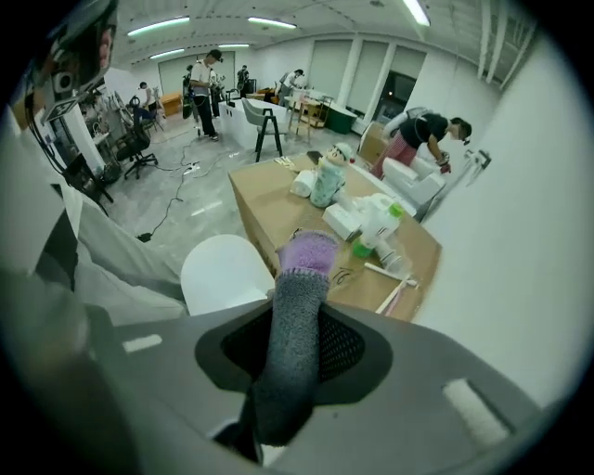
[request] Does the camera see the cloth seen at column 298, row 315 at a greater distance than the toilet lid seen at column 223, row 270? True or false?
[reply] False.
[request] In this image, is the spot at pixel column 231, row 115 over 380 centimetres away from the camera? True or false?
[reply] False.
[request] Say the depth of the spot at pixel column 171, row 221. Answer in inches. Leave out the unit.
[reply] 43.1
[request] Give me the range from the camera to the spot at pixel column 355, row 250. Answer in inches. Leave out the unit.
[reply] 15.7
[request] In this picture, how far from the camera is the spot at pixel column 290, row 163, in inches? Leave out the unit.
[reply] 24.7
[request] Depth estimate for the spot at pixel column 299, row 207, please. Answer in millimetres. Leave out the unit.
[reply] 486
